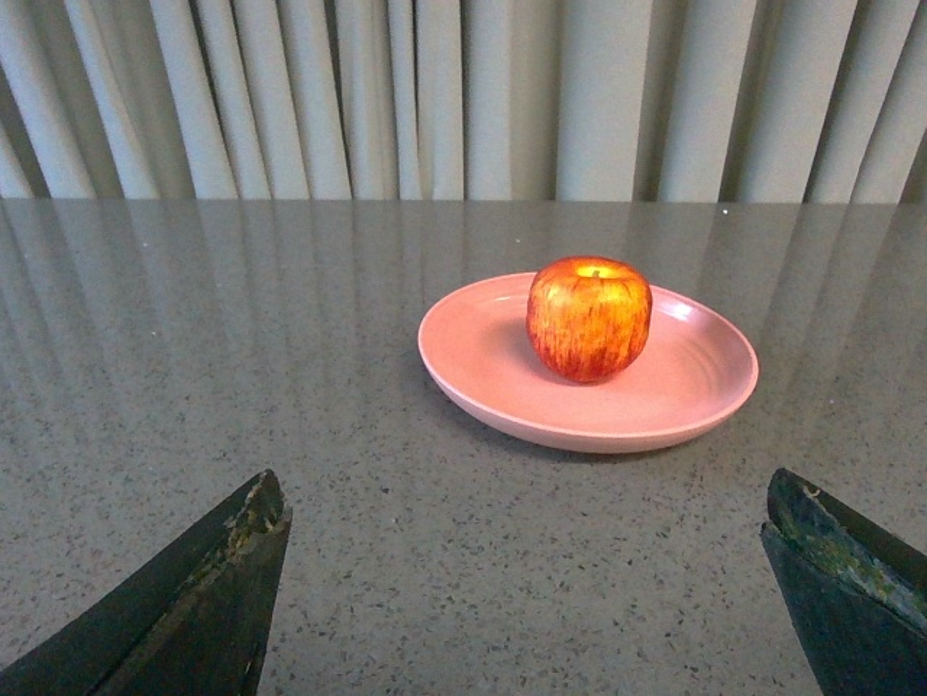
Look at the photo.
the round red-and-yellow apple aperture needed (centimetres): 6.5
